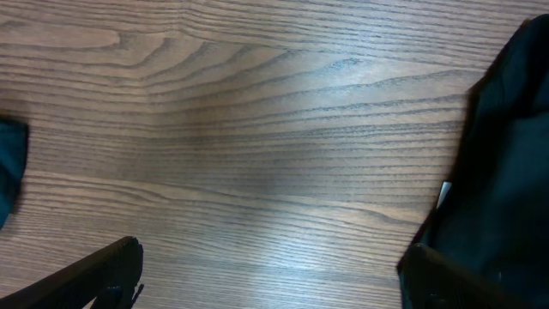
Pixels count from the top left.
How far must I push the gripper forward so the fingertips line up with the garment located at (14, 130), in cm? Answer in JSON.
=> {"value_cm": 13.7}
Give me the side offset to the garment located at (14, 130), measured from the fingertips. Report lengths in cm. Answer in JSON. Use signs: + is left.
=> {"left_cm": 21.0}
